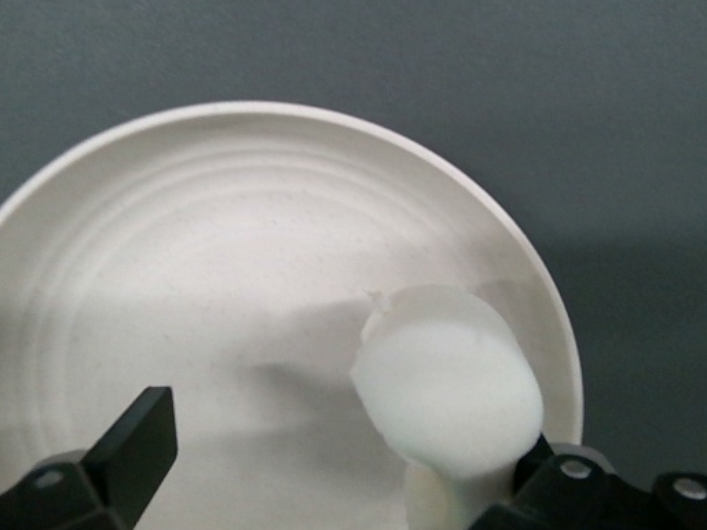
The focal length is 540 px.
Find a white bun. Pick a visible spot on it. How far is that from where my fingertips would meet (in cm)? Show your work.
Where the fingertips would meet: at (332, 419), depth ≈ 16.4 cm
White bun: at (451, 384), depth ≈ 11.7 cm
Forward = object depth − fingertip depth = 11.7 − 16.4 = -4.7 cm
Right of the fingertips ≈ 2.9 cm
Down from the fingertips ≈ -2.6 cm
Straight-line distance = √(forward² + right² + down²) = √((-4.7)² + 2.9² + (-2.6)²) = 6.1 cm
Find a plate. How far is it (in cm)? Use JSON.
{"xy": [196, 267], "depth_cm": 17.9}
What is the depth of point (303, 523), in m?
0.196
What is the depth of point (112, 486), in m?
0.115
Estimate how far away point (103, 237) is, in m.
0.172
